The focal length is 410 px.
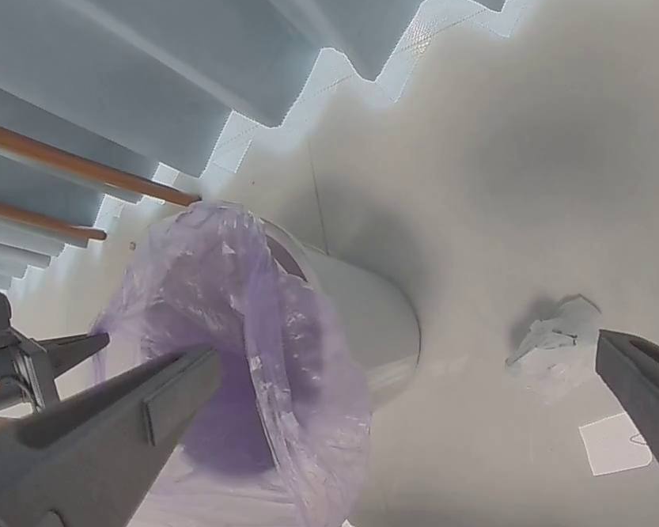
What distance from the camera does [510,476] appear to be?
434 millimetres

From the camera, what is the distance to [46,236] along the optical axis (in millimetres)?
871

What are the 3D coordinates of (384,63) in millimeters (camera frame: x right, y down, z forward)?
(76, -291, 551)

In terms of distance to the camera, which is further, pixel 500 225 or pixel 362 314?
pixel 500 225

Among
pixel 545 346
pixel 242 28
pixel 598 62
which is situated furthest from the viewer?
pixel 242 28

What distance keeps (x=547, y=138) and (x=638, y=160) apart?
0.117 m

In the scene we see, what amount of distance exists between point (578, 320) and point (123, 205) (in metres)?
0.940

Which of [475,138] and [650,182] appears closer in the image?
[650,182]

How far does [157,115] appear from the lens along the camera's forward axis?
0.624m

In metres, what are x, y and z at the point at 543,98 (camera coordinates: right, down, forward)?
(0.277, -0.205, 0.452)

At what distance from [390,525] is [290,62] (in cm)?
66.3

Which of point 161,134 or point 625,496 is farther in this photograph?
point 161,134

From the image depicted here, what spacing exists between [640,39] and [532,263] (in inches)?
13.18

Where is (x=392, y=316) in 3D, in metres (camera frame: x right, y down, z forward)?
(0.068, 0.058, 0.453)

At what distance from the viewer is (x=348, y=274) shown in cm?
42.5

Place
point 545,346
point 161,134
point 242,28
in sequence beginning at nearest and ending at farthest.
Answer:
point 545,346
point 242,28
point 161,134

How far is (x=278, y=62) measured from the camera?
1.869 ft

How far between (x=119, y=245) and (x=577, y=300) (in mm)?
909

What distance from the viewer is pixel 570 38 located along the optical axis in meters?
0.434

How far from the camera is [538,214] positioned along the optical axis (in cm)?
44.8

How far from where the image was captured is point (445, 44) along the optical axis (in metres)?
0.543

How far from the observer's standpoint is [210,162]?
791 millimetres

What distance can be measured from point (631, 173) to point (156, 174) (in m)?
0.784
